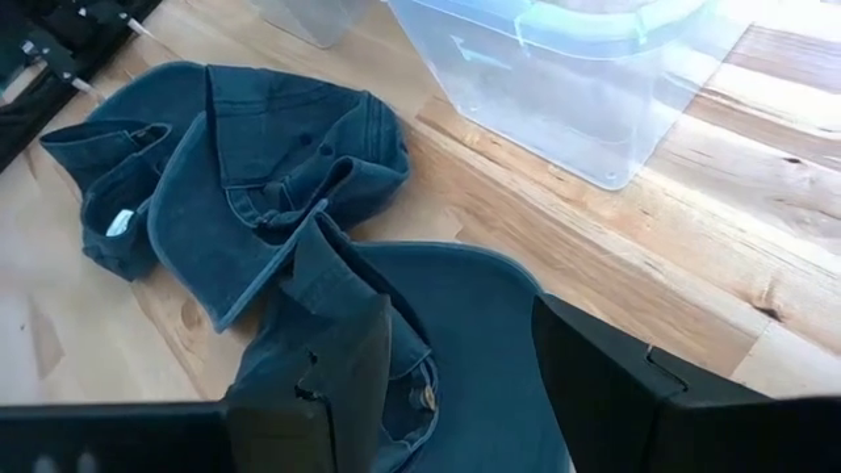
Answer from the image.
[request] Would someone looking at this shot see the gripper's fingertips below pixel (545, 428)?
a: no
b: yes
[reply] a: no
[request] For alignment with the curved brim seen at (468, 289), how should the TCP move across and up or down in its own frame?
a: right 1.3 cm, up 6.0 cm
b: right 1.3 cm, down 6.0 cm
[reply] b: right 1.3 cm, down 6.0 cm
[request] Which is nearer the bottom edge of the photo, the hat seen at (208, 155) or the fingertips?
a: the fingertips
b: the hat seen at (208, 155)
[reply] a: the fingertips
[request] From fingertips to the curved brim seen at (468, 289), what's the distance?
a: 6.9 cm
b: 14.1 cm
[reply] b: 14.1 cm
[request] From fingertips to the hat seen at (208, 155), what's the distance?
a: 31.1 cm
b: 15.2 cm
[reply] a: 31.1 cm
